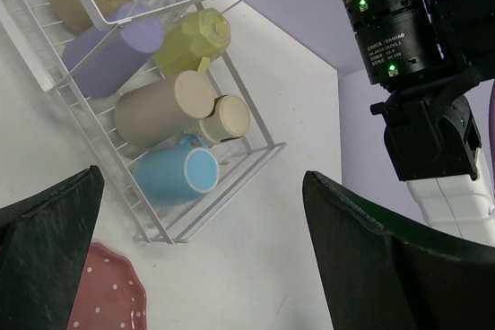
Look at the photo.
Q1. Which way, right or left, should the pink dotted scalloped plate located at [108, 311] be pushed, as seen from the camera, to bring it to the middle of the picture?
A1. Right.

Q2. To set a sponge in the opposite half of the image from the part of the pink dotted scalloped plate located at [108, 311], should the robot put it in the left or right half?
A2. Right.

